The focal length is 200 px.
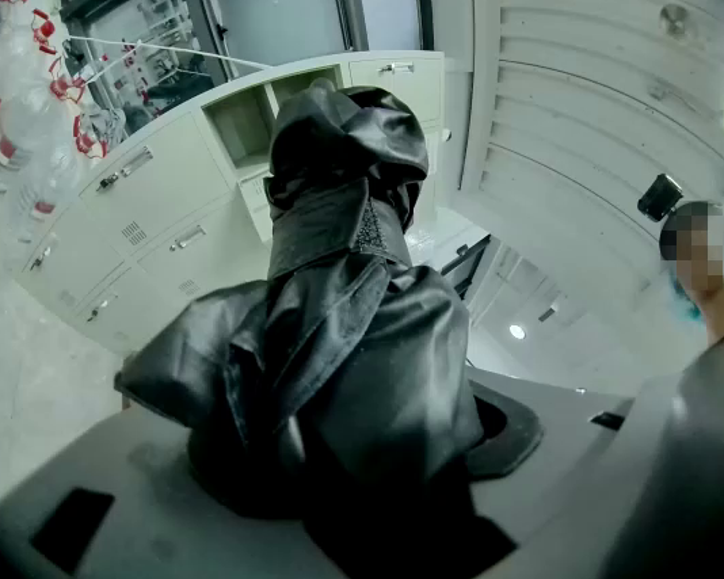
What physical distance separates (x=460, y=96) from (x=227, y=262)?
6.081 feet

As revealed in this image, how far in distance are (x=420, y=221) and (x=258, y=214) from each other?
929mm

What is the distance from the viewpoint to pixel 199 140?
1.228 feet

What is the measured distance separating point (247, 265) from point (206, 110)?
0.552 metres

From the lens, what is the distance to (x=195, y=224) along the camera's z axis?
0.523m

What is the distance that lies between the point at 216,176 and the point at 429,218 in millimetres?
1096

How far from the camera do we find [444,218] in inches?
80.75

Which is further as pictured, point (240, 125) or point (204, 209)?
point (240, 125)

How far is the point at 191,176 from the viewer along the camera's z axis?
0.427m

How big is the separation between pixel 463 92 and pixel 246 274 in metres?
1.876

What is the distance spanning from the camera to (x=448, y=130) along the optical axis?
2.624 feet

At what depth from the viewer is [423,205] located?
1.055 meters

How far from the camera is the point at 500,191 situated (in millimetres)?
1525

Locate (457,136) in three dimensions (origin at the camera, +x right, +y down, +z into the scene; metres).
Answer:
(0.792, -1.237, 1.311)

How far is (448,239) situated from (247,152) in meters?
2.310

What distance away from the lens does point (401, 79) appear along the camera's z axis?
0.501 m

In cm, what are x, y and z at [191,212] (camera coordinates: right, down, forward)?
(-52.5, -22.5, 49.2)

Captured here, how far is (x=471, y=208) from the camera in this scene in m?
1.830

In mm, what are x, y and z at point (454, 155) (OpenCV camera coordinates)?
(808, -1141, 1448)
